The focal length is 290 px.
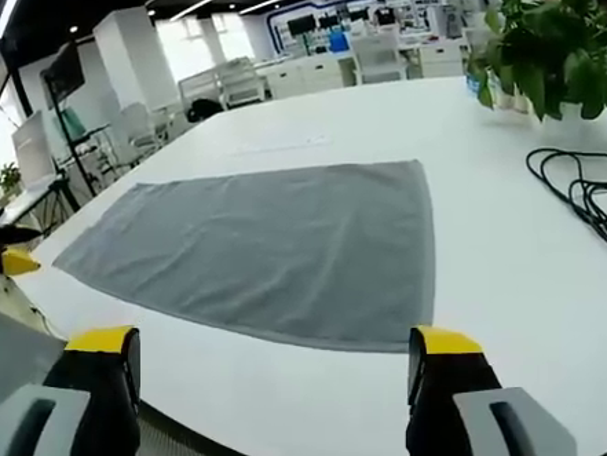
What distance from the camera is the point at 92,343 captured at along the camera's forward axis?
0.074 meters

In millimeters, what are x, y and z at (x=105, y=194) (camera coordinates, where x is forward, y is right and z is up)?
(780, -636, 96)

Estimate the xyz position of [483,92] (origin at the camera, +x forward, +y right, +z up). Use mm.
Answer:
(494, 404, 275)

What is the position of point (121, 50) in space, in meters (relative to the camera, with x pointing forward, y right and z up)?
(3.260, -2.777, 2.760)

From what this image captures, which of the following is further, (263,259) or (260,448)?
(263,259)

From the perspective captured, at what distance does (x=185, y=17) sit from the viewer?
185.11 inches

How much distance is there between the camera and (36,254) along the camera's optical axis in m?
0.553

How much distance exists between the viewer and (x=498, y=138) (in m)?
0.462

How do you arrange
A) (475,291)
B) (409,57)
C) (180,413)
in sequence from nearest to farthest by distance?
(180,413) < (475,291) < (409,57)

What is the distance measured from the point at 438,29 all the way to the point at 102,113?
5333 mm

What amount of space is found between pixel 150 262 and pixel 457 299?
1.379 feet

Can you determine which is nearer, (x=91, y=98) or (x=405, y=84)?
(x=405, y=84)

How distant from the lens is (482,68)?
48.8 centimetres

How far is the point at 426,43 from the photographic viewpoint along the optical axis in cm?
219.8

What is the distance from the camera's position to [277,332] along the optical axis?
0.886 feet

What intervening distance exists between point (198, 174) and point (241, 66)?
8.835 feet

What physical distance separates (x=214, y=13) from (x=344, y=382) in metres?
7.222

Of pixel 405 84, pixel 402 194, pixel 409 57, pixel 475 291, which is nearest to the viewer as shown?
pixel 475 291

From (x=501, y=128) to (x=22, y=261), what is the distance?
0.822 m

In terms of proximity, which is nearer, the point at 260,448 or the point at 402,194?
the point at 260,448

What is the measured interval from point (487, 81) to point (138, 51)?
4.927 meters

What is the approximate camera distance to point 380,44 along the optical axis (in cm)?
237.6

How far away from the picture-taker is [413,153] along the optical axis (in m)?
0.493
